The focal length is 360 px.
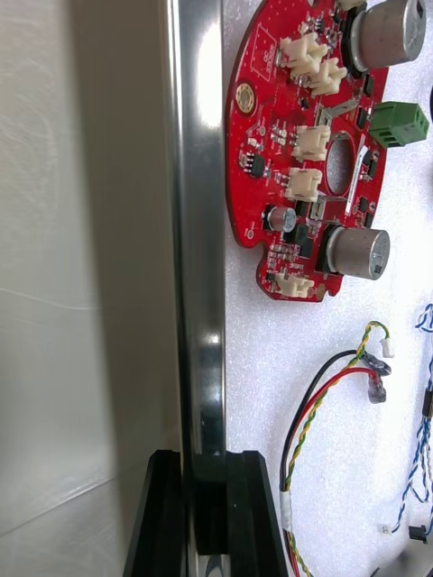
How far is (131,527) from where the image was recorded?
117 millimetres

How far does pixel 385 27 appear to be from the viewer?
11.5cm

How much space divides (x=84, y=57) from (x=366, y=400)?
0.209 m

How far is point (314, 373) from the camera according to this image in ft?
0.537

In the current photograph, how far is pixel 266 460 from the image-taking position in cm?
15.6

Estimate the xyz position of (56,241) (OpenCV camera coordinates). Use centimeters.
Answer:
(-3.6, -1.1, 8.4)

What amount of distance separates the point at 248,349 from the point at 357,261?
50 millimetres

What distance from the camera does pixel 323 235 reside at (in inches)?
5.33

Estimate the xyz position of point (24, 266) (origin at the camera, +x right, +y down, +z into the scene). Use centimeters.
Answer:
(-4.2, -0.5, 8.1)

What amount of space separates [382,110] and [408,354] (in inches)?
6.15

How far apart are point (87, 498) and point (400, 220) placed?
0.190 m

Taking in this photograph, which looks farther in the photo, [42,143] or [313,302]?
[313,302]

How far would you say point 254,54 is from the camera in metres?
0.099

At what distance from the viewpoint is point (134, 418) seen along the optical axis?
0.109m

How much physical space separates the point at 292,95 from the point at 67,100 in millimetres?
69

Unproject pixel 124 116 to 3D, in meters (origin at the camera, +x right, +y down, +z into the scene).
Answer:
(-0.021, -0.042, 0.087)

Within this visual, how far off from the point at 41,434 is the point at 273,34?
12.7 centimetres

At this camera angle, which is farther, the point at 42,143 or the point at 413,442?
the point at 413,442

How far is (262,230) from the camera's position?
11.5cm

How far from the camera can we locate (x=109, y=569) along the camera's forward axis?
0.115 metres

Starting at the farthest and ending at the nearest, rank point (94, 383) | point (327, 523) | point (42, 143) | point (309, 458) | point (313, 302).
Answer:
point (327, 523) → point (309, 458) → point (313, 302) → point (94, 383) → point (42, 143)

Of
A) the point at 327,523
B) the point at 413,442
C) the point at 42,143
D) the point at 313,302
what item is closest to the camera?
the point at 42,143

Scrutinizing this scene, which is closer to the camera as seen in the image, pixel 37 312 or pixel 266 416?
pixel 37 312
